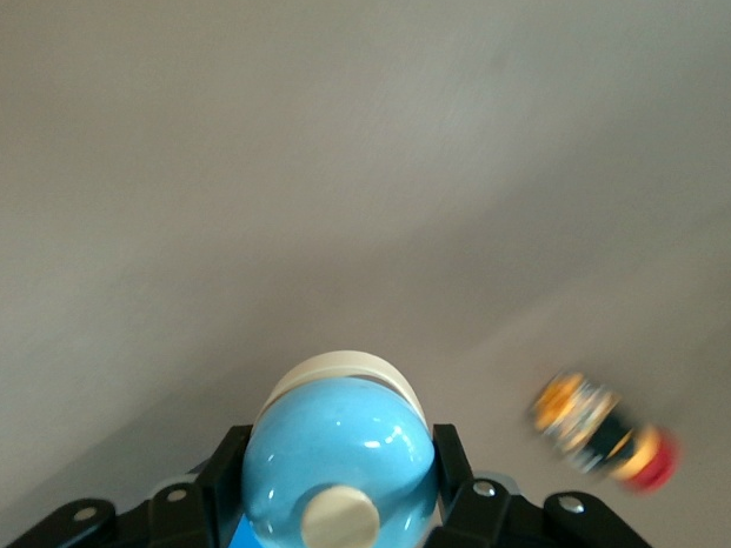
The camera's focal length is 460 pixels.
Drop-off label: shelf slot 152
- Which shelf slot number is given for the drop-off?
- The drop-off is shelf slot 152.
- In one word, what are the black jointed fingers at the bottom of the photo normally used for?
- Gripping
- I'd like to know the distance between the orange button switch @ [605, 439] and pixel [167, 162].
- around 11.3in
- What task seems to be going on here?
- Picking up or moving an object
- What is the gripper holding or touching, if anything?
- A shiny light blue rounded object with cream parts
